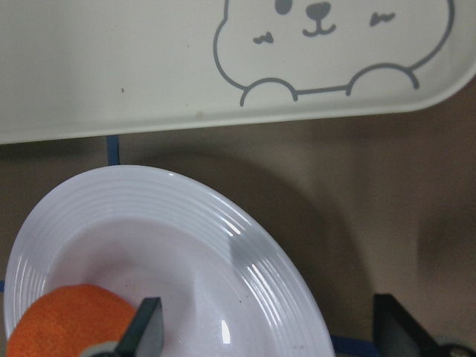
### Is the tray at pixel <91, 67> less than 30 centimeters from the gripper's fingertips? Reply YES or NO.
YES.

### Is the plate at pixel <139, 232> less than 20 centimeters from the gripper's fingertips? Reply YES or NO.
YES.

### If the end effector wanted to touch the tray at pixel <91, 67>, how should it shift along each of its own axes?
Left by 10.7 centimeters, up by 12.4 centimeters, forward by 7.3 centimeters.

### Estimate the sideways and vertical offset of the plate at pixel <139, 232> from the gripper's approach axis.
Left by 7.2 centimeters, up by 2.2 centimeters.

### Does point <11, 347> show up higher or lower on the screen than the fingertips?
Lower.

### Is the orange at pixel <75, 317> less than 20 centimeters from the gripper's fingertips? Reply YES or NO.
YES.

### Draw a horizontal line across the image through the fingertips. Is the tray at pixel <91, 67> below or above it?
Above.

